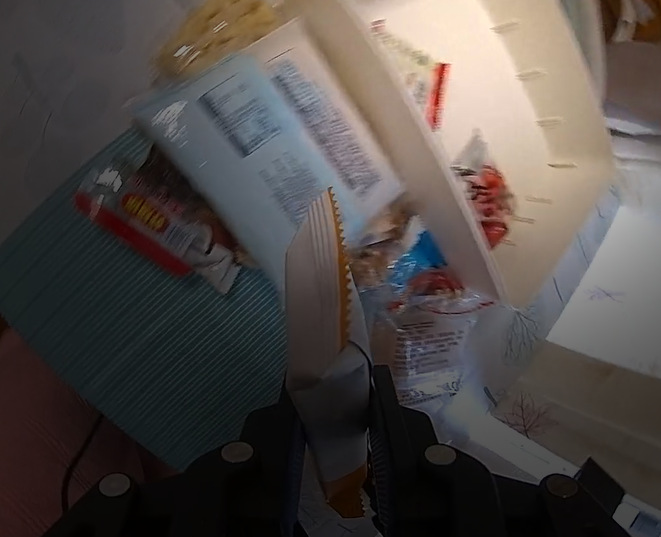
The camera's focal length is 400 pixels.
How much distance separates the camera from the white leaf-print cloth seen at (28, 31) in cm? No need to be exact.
19
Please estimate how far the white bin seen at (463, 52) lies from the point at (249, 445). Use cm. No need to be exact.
41
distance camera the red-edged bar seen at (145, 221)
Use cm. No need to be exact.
22
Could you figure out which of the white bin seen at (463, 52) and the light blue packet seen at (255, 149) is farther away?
white bin
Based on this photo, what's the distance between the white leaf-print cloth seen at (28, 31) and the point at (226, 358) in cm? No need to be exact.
30
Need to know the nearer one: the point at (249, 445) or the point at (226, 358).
point at (249, 445)
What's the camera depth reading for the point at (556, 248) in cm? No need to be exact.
33
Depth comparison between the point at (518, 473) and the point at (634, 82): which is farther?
point at (634, 82)
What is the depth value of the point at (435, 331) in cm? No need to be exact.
32
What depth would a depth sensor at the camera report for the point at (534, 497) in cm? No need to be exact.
6
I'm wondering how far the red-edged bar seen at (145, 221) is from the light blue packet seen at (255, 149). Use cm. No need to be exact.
8
